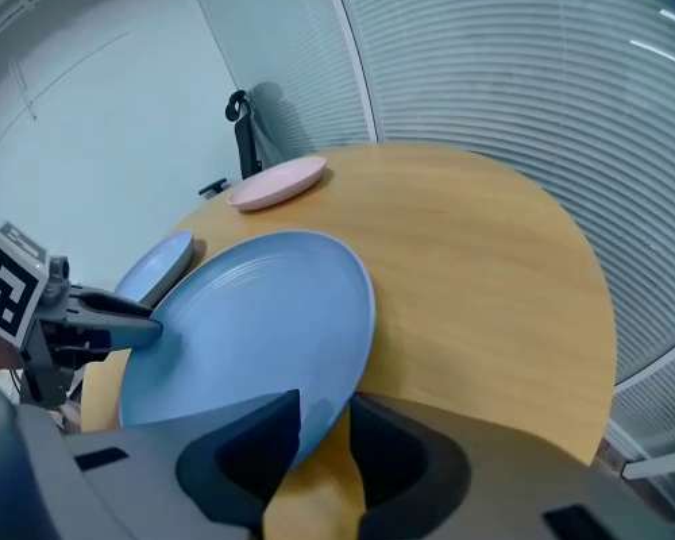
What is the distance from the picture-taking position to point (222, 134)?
1.385m

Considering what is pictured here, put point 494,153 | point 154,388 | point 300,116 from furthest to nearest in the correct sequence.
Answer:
point 300,116 → point 494,153 → point 154,388

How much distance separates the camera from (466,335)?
0.132 metres

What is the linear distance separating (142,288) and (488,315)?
568 millimetres

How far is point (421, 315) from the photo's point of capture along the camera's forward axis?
0.154m

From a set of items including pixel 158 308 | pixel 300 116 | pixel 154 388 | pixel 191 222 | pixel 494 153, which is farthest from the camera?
pixel 300 116

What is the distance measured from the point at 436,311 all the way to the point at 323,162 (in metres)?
0.415

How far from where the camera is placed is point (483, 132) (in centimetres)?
41.4

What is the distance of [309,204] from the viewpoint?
14.38 inches

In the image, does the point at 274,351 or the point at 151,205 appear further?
the point at 151,205

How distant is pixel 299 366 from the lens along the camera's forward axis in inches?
5.29

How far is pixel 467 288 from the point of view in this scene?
0.160 metres

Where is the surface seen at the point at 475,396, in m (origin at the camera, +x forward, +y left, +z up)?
(0.101, -0.088, -0.076)

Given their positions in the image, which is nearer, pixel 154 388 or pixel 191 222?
pixel 154 388

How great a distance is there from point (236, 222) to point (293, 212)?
5.93 inches

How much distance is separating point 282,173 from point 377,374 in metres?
0.570

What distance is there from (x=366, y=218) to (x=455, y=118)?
18.26 inches

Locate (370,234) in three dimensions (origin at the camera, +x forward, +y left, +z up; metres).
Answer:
(0.250, -0.040, 0.044)

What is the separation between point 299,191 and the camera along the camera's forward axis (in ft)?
1.314

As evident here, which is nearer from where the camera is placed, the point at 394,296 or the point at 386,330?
the point at 386,330

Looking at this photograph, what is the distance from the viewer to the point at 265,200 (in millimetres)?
389

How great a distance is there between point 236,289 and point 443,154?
50.4cm

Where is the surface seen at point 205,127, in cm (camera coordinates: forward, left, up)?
(128.6, 101.4, 116.1)
